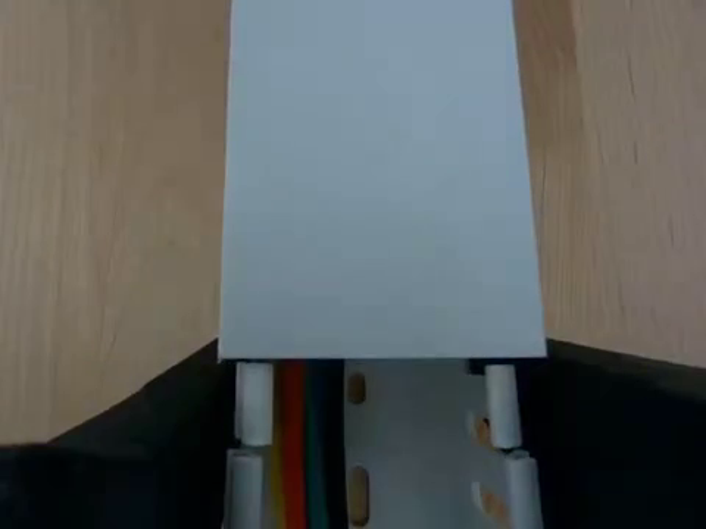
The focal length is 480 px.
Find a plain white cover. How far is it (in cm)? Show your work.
Location: (381, 247)
Opposite edges: (227, 179), (528, 179)
Span in pixels = 528 - 227 = 301 px
True span: about 5.0 cm
Depth = focal length * true span / span in pixels = 480 * 5.0 / 301 = 8.0 cm
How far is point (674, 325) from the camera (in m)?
0.122
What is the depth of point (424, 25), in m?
0.083
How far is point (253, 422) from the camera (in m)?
0.078
